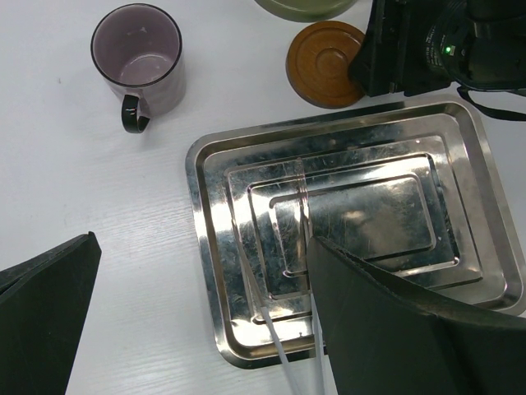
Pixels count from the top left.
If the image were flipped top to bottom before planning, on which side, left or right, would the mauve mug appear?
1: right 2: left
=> 2
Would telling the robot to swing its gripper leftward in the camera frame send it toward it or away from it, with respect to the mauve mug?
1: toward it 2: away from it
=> 1
